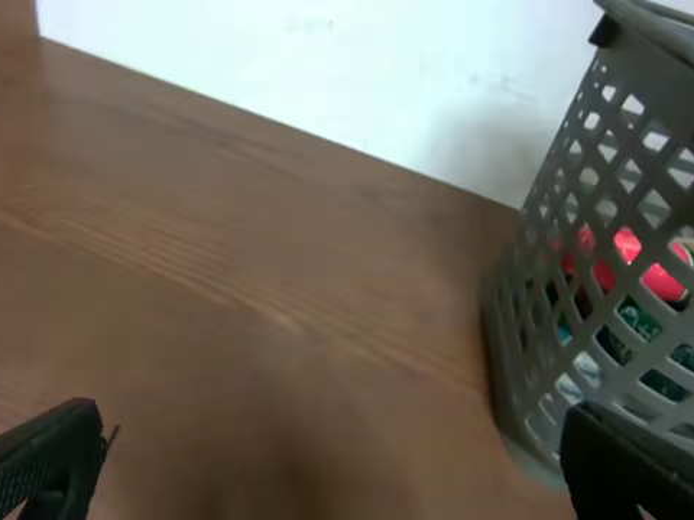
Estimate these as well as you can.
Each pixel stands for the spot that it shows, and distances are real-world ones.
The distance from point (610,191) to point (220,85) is 53.9 centimeters.
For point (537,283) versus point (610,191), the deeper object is point (537,283).
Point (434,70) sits 58.0 centimeters from the camera.
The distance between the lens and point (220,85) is 64.9 centimeters.
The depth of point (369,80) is 60.3 centimeters.
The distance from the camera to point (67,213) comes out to 41.2 centimeters.
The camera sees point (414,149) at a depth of 64.6 centimeters.
